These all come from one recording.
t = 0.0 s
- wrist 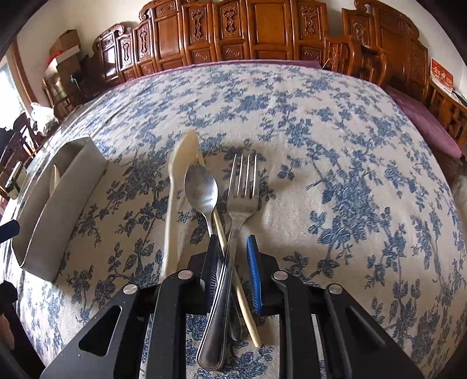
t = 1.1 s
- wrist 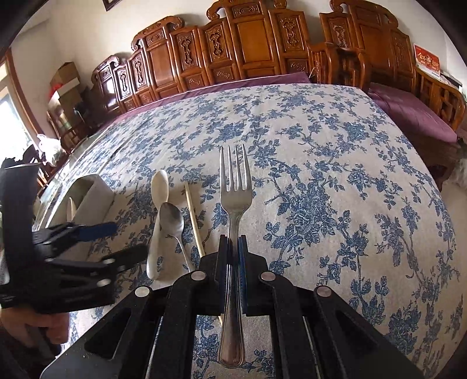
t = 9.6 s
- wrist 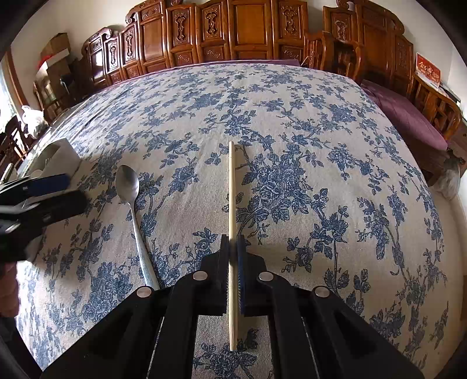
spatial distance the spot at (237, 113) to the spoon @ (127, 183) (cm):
17.1
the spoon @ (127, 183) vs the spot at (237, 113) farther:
spot at (237, 113)
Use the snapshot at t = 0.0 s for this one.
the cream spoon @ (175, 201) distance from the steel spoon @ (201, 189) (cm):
3.0
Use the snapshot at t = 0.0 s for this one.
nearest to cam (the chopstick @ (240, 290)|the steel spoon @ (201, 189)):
chopstick
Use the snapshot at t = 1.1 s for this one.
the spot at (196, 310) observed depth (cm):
6.5
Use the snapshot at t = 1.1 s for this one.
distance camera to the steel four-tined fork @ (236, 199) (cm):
14.6
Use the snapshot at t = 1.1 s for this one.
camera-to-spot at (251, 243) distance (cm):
16.9
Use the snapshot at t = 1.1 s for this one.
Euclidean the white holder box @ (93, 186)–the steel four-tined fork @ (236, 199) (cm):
24.2
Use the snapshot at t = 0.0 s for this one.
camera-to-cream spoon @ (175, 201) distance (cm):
15.9
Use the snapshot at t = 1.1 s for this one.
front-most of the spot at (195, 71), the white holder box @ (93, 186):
white holder box @ (93, 186)
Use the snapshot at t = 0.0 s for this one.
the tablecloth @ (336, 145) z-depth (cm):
18.3
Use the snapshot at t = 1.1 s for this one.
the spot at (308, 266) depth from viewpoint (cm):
14.0
